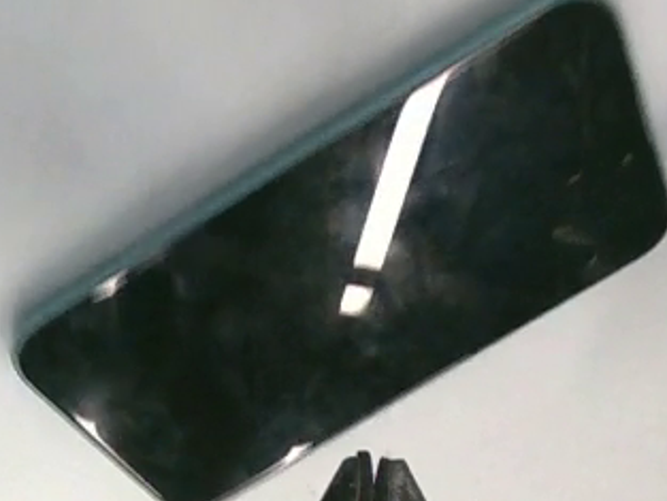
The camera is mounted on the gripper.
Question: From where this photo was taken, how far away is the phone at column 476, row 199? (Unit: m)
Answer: ~0.186 metres

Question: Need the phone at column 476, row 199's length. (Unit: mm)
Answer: ~146 millimetres

